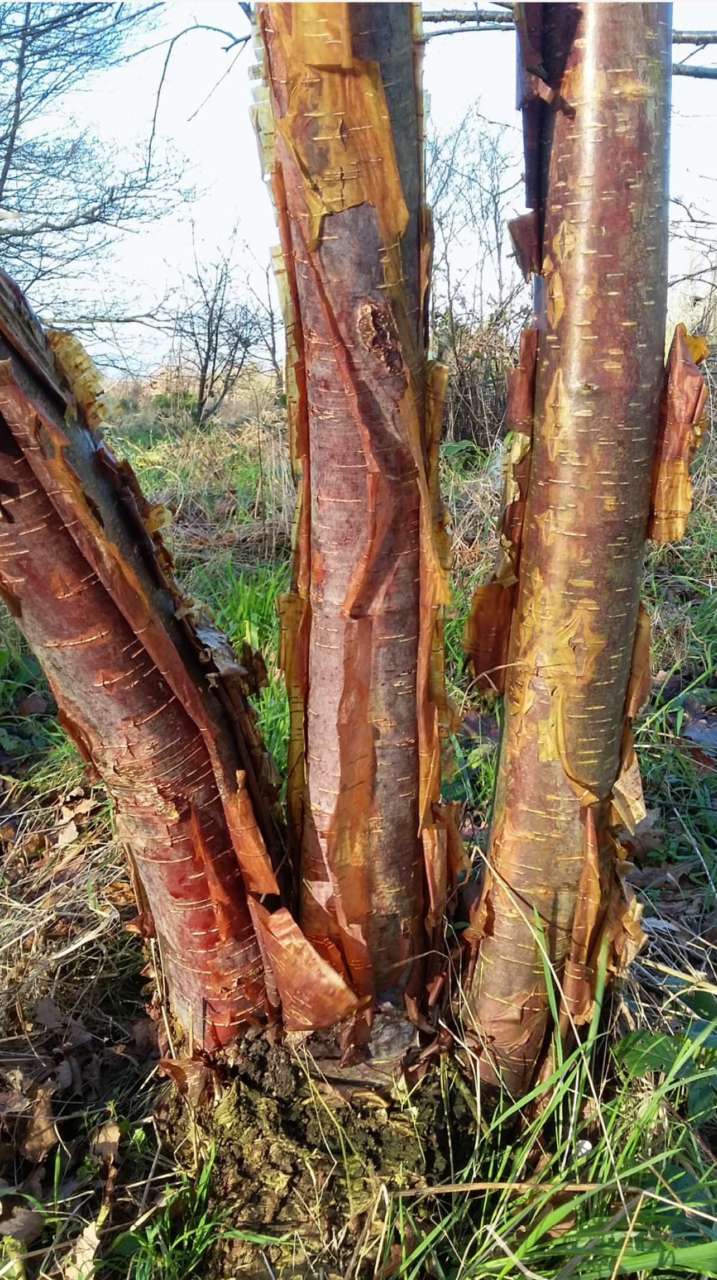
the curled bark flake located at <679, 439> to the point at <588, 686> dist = 17.8 cm
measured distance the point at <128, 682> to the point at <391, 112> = 38.8 cm
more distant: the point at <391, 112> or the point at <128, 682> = the point at <128, 682>
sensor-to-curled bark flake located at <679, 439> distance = 59.3 cm
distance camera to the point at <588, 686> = 64.9 cm
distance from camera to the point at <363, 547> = 61.3 cm
